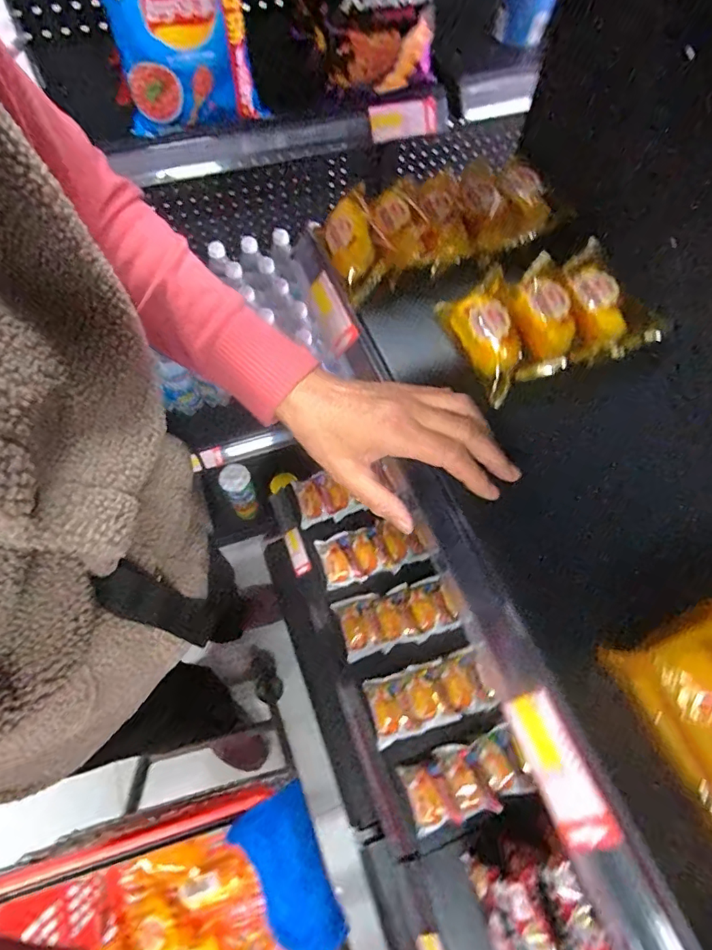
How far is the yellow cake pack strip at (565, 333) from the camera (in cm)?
44.8
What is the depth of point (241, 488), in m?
1.175
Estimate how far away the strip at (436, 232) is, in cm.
49.3
